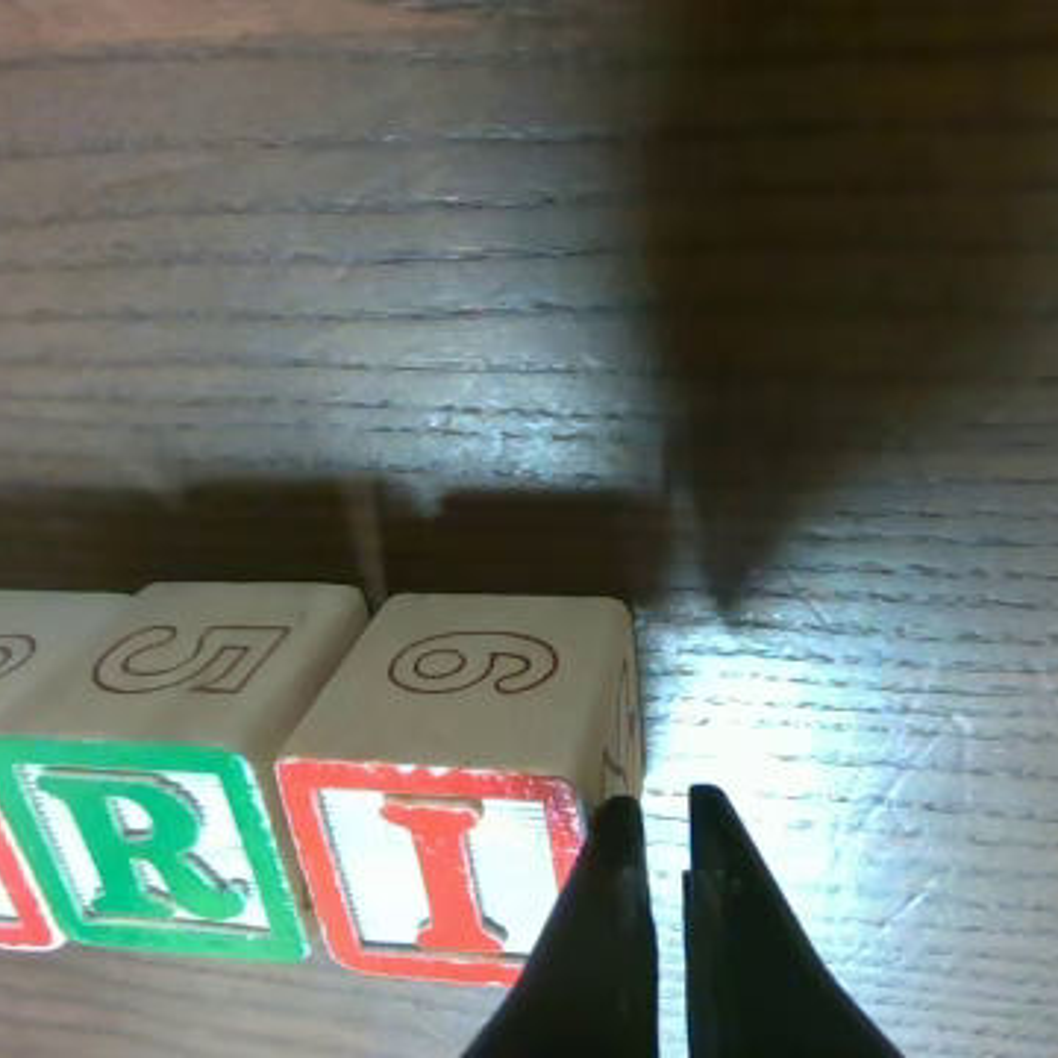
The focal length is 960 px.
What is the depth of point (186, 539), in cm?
11.6
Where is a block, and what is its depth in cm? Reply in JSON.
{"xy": [459, 747], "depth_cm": 9.0}
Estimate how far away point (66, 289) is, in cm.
10.3
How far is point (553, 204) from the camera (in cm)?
9.2
